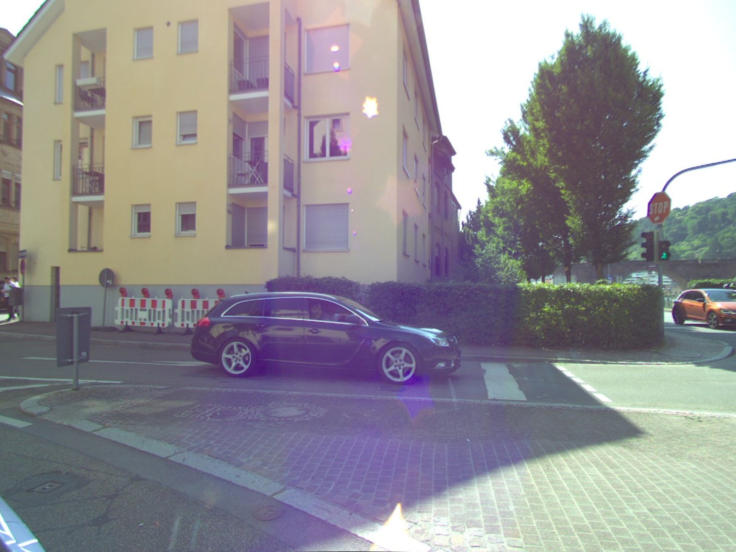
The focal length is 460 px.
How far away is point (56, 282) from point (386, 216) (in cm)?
1265

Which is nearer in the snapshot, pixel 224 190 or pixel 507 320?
pixel 507 320

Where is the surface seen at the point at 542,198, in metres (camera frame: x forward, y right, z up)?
(20.45, 7.66, 3.31)

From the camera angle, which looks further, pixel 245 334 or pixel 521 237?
pixel 521 237

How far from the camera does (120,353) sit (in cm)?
1061

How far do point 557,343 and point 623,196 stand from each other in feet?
22.3

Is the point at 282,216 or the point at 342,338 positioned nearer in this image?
the point at 342,338

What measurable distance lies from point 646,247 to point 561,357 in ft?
17.4

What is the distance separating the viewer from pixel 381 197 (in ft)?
45.7

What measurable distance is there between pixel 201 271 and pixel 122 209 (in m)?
3.48

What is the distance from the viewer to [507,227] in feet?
94.9

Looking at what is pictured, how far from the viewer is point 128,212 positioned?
14.4 m

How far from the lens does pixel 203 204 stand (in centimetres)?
1375

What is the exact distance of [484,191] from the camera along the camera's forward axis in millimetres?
27132

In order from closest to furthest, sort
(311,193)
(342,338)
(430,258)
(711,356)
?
(342,338), (711,356), (311,193), (430,258)

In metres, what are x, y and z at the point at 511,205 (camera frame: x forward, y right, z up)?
(22.25, 6.88, 3.29)

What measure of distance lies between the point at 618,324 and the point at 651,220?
3.95m

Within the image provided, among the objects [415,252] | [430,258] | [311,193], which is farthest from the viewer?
[430,258]

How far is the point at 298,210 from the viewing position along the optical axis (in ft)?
47.2

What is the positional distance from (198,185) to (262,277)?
11.4ft

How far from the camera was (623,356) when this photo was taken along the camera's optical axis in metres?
10.7

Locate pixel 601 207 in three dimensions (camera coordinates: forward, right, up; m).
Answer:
(15.79, 7.92, 2.25)

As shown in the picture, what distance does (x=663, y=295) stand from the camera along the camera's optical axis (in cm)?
1204
